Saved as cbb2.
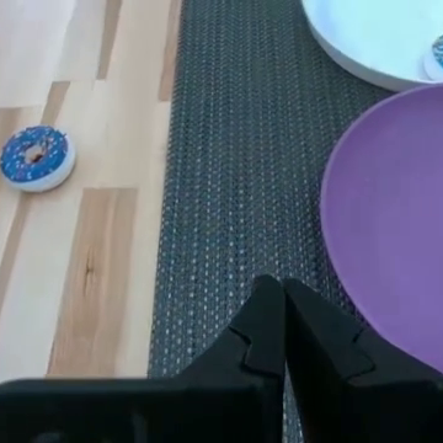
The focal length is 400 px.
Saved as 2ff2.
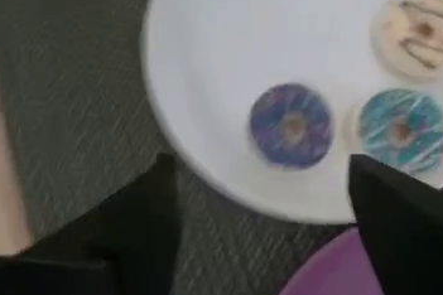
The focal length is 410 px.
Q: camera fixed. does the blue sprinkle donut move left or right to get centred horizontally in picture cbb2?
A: right
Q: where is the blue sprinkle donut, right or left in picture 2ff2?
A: right
